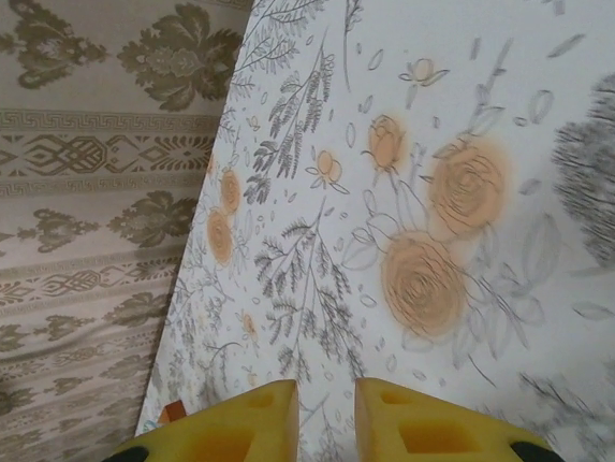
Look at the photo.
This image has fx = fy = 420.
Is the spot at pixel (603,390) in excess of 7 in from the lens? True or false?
false
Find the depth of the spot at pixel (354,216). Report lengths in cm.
about 18 cm
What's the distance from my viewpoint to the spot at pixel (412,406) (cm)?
about 7 cm
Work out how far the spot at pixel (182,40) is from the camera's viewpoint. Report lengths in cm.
about 24 cm
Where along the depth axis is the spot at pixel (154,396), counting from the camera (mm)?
about 554 mm
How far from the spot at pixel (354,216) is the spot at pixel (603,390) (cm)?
about 11 cm
